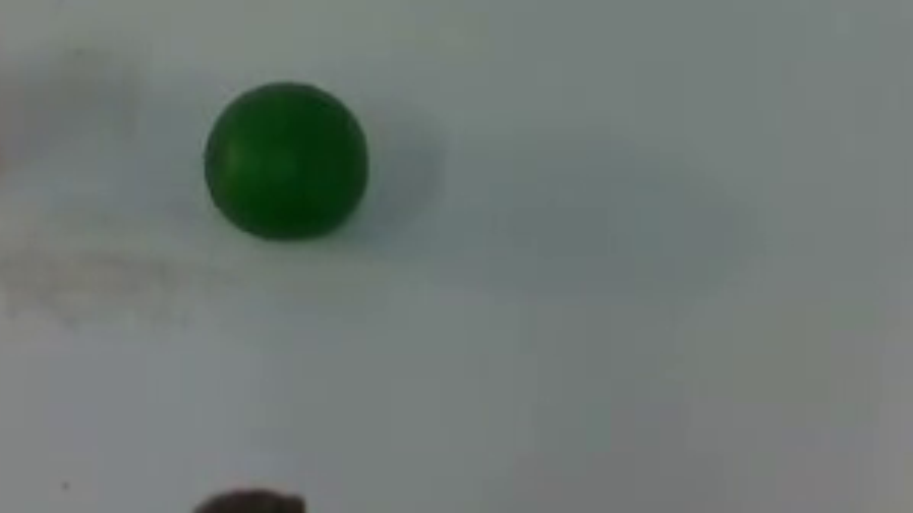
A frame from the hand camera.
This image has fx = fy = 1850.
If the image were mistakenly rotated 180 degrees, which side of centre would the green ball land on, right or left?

Right

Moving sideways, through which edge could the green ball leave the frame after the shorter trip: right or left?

Left

